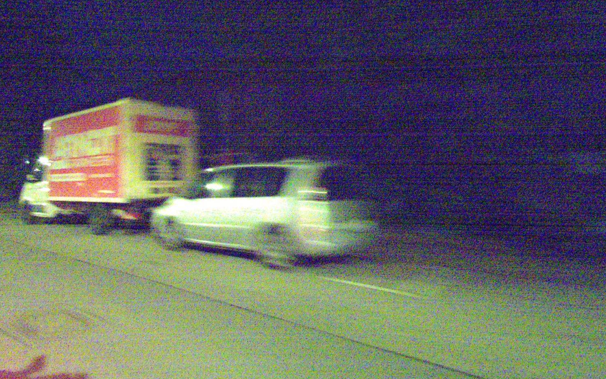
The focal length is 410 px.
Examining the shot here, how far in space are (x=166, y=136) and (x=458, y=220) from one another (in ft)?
23.8

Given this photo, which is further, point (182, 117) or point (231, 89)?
point (231, 89)

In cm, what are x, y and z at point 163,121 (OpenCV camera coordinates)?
(-353, -167, 997)

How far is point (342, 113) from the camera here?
11.0 m

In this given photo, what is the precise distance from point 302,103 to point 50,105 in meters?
22.3

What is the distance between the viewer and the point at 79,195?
10335mm

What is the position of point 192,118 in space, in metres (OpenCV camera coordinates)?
(-2.99, -1.87, 10.74)

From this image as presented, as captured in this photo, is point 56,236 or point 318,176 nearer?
point 318,176

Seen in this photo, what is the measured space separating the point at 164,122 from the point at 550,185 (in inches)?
331

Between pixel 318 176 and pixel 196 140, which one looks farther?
pixel 196 140

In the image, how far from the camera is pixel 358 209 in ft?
21.6

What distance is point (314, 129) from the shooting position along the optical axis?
33.8ft

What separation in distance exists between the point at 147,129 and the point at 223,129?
1287cm

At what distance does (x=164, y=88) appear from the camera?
2552 cm

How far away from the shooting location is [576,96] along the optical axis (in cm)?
880

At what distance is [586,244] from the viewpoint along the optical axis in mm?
8398

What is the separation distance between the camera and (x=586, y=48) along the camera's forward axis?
7.18 metres

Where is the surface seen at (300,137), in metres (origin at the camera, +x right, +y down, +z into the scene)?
(-0.06, -1.21, 9.82)

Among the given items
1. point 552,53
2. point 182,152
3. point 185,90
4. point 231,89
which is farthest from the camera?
point 185,90

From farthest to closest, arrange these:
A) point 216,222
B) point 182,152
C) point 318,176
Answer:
1. point 182,152
2. point 216,222
3. point 318,176

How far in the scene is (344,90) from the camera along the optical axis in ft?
30.7

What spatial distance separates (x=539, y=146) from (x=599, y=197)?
65.0 inches

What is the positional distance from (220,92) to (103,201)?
1397cm
